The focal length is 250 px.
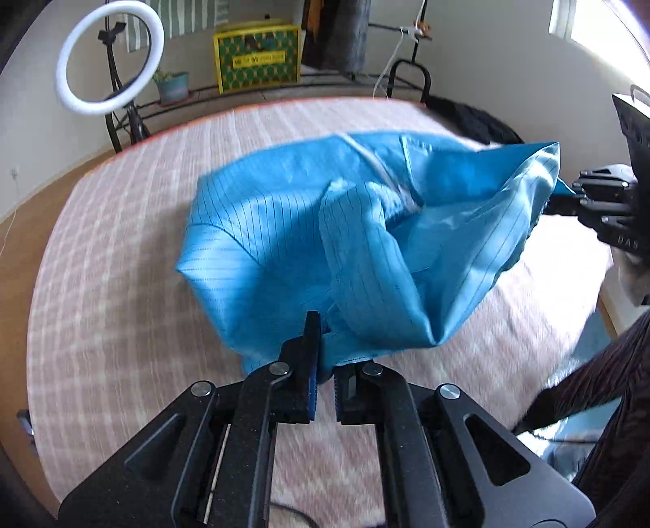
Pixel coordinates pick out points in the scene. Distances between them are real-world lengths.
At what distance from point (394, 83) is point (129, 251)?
1522 mm

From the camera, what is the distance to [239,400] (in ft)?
0.201

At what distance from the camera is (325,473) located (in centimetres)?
13.5

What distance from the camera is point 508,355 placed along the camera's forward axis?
0.185m

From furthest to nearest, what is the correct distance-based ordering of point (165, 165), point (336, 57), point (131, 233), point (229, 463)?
1. point (336, 57)
2. point (165, 165)
3. point (131, 233)
4. point (229, 463)

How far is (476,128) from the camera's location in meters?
0.470

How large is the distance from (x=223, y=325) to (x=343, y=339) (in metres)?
0.069

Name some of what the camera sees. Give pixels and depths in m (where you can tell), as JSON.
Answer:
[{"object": "pink checked cover", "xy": [122, 244], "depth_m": 0.235}, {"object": "yellow-green box", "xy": [258, 57], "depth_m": 0.702}, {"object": "large blue garment", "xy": [325, 228]}, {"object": "potted plant", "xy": [173, 85], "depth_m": 0.683}, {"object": "ring light", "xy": [110, 57]}]

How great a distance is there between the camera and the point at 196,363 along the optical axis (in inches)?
6.72

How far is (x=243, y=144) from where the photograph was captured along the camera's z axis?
1.200 ft

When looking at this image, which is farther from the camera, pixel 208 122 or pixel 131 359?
pixel 208 122

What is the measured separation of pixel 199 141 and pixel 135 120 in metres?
0.230

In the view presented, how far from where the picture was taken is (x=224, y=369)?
17.1 centimetres

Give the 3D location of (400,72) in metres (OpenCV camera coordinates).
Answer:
(0.460, -1.139, 1.166)

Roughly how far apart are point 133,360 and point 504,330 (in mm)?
356

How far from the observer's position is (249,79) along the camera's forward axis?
770 mm

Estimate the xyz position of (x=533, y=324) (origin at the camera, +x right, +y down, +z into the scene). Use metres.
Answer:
(0.236, 0.072, 0.205)

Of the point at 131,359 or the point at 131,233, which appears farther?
the point at 131,233
